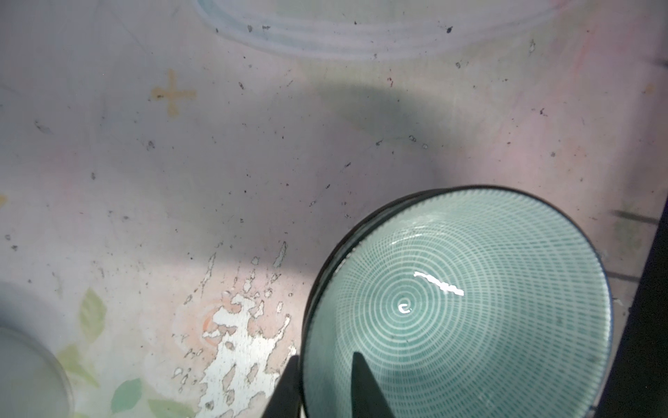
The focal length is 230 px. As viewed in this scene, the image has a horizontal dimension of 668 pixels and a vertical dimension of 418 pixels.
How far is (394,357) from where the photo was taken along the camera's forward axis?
124 millimetres

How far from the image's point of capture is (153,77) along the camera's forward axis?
0.134m

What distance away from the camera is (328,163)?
14.5 centimetres

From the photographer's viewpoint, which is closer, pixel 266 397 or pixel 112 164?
pixel 112 164

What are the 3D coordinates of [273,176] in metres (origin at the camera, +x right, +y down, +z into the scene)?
(-0.032, -0.030, 0.144)

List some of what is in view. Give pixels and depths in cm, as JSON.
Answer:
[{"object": "pale green bowl", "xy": [459, 307], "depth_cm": 12.0}]

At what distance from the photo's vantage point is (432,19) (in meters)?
0.140

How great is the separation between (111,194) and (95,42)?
3.09 inches

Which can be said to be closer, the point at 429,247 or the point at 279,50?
the point at 429,247

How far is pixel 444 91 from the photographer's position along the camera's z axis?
0.474ft

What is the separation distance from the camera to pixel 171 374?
153 millimetres

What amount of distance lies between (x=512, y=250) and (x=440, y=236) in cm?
2.8

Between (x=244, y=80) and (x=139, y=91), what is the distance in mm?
60

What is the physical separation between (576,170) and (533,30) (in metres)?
0.087

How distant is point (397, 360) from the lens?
124 millimetres

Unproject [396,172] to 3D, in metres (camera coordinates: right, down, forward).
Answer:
(0.045, -0.032, 0.148)

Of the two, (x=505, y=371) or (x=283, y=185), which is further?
(x=283, y=185)

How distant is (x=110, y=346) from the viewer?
14.9 centimetres
